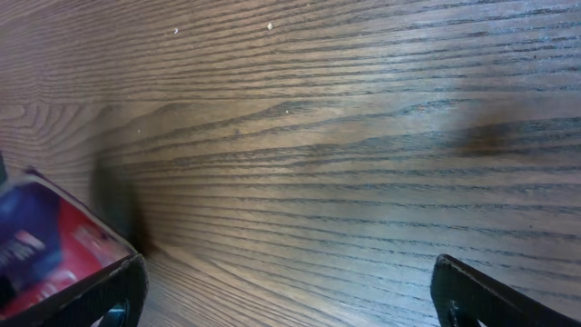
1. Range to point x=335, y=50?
About 146 mm.
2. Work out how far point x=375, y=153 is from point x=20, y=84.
About 411 mm.
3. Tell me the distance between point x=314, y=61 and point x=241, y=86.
About 51 mm.
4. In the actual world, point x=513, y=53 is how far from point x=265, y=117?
About 119 mm.
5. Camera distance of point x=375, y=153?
About 147 mm.
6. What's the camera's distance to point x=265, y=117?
About 175 mm.
